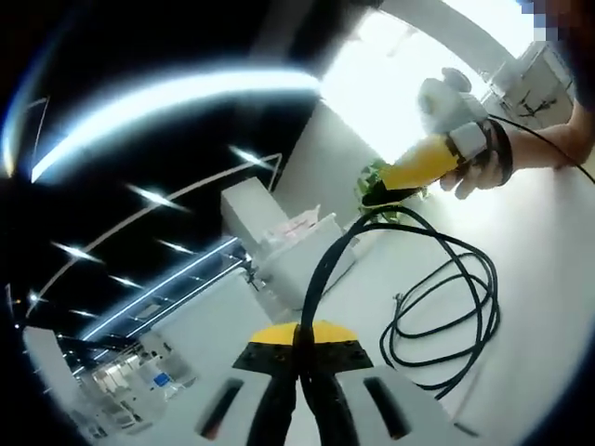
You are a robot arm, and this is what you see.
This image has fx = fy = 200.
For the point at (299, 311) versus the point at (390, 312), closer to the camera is the point at (390, 312).
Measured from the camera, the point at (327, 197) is 11 ft away.
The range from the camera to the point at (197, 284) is 16 ft.
